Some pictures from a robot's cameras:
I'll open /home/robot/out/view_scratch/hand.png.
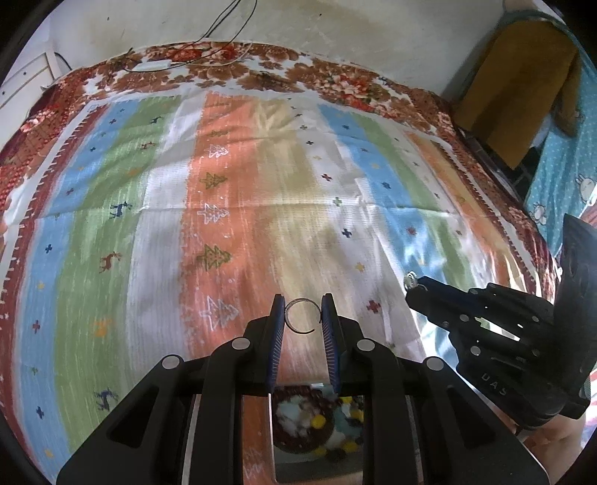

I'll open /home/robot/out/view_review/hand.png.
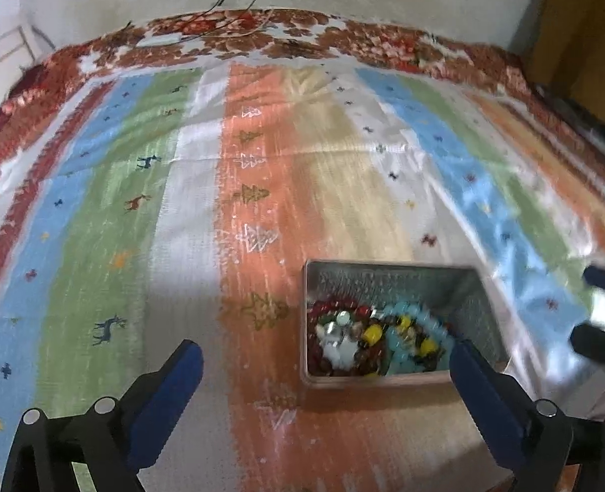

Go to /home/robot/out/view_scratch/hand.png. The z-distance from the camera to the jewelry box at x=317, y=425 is 17.8 cm.
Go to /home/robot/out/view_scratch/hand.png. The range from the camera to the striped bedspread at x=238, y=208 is 31.1 cm.
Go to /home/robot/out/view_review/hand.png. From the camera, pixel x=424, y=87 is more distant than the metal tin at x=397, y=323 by 45.1 cm.
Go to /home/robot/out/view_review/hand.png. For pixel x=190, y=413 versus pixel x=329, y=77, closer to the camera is pixel x=190, y=413.
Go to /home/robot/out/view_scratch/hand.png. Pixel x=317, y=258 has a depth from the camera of 30.2 cm.
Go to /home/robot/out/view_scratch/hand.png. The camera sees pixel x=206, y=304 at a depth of 22.8 cm.
